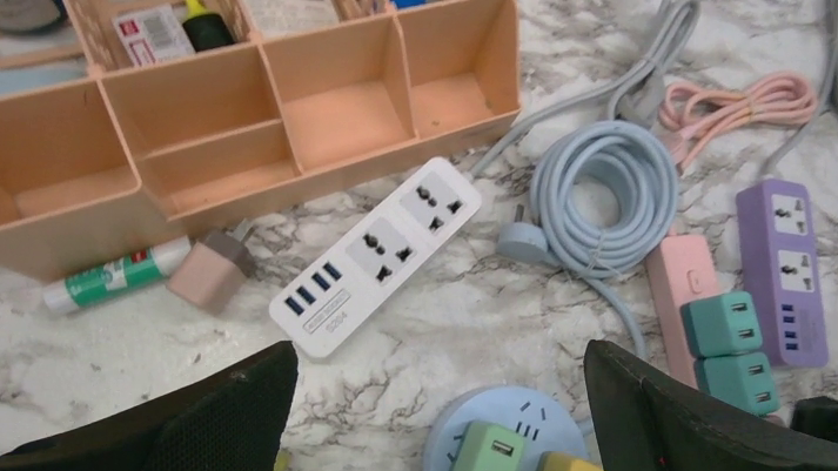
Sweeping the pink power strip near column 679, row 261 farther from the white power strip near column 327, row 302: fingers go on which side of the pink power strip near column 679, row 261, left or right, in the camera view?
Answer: left
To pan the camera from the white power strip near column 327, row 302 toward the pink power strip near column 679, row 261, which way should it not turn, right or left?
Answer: left
